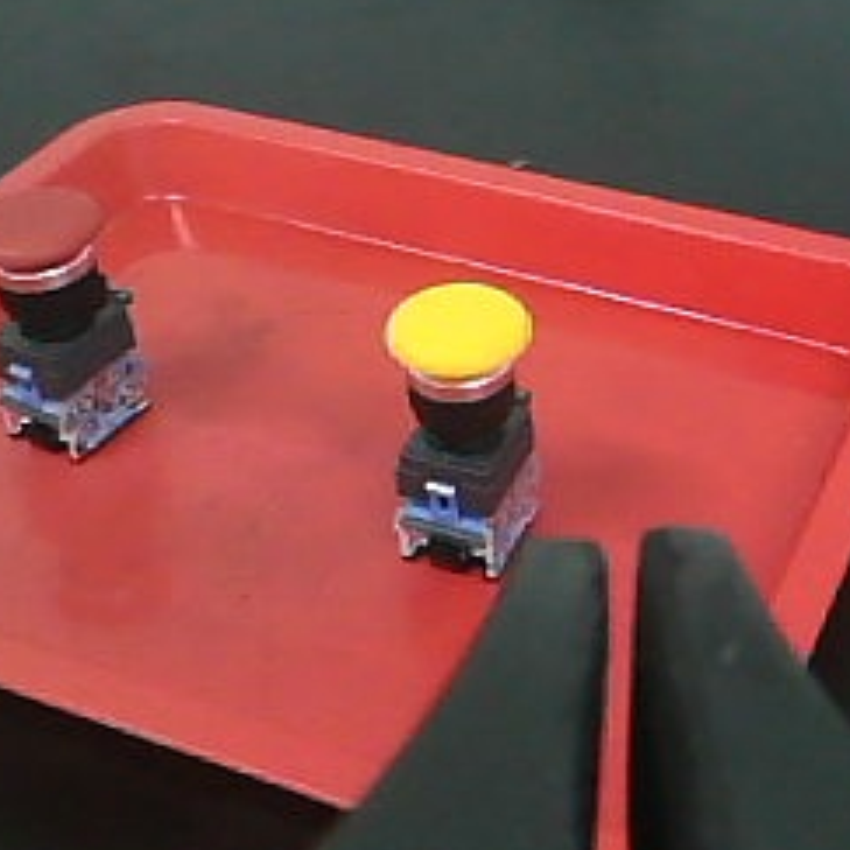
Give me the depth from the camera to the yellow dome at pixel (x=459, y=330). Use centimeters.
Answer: 45.3 cm
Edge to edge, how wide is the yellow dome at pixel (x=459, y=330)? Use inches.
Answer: 1.5 in
